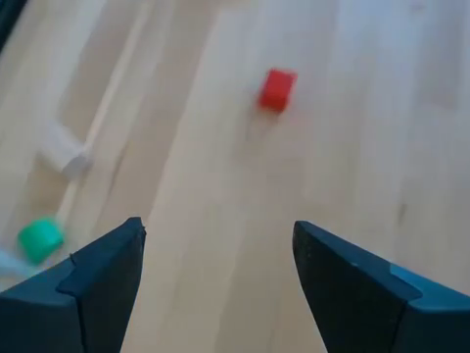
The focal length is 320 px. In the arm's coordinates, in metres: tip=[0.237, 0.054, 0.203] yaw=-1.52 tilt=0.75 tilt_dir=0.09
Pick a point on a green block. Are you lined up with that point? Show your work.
Green block: at (41, 235)
Where the gripper would land, going straight down: (212, 286)
Gap right in the picture ~ -0.163 m
Gap up in the picture ~ 0.045 m
Picture right, in the arm's axes = (cos(yaw), sin(yaw)) = (cos(-1.52), sin(-1.52)) = (0.051, -0.999)
Picture up, in the arm's axes = (-sin(yaw), cos(yaw)) = (0.999, 0.051)
Move = gap right * picture right + gap up * picture up = -0.163 * (0.051, -0.999) + 0.045 * (0.999, 0.051) = (0.037, 0.165) m
Target = tip + move = (0.237, 0.054) + (0.037, 0.165) = (0.274, 0.219) m
Distance to move = sqrt(0.037**2 + 0.165**2) = 0.169 m
Lined up (within 0.02 m)? 0.169 >= 0.02, so no
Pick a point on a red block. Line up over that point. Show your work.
Red block: at (280, 78)
Where the gripper would land, going straight down: (212, 286)
Gap right in the picture ~ 0.076 m
Gap up in the picture ~ 0.202 m
Picture right, in the arm's axes = (cos(yaw), sin(yaw)) = (cos(-1.52), sin(-1.52)) = (0.051, -0.999)
Picture up, in the arm's axes = (-sin(yaw), cos(yaw)) = (0.999, 0.051)
Move = gap right * picture right + gap up * picture up = 0.076 * (0.051, -0.999) + 0.202 * (0.999, 0.051) = (0.206, -0.066) m
Target = tip + move = (0.237, 0.054) + (0.206, -0.066) = (0.443, -0.012) m
Distance to move = sqrt(0.206**2 + (-0.066)**2) = 0.216 m
Already lined up (within 0.02 m)? 0.216 >= 0.02, so no
